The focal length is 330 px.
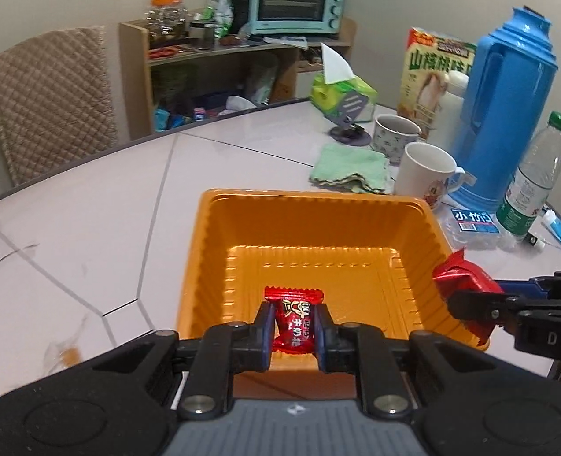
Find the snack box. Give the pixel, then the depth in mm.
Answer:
(434,79), 575 mm

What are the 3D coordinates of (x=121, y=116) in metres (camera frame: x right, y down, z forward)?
(-0.694, -0.483, 1.249)

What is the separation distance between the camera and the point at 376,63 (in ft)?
3.971

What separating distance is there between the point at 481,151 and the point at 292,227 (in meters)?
0.330

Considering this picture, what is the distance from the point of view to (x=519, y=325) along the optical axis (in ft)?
0.402

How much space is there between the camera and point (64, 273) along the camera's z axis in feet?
1.119

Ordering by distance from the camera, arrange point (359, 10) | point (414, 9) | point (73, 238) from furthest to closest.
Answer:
point (359, 10) > point (414, 9) > point (73, 238)

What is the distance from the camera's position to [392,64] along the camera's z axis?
45.40 inches

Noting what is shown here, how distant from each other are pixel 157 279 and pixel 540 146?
51.8 centimetres

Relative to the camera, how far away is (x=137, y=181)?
1.582 ft

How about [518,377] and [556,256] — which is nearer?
[518,377]

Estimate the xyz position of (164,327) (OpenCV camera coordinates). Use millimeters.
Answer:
(-119, 101, 309)

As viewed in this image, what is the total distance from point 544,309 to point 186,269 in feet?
0.884

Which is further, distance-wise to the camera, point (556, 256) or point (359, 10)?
point (359, 10)

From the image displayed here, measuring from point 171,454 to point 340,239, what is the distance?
1.210ft

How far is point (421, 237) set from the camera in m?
0.366

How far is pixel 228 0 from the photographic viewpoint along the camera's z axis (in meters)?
1.033

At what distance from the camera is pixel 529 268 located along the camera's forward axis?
0.402m
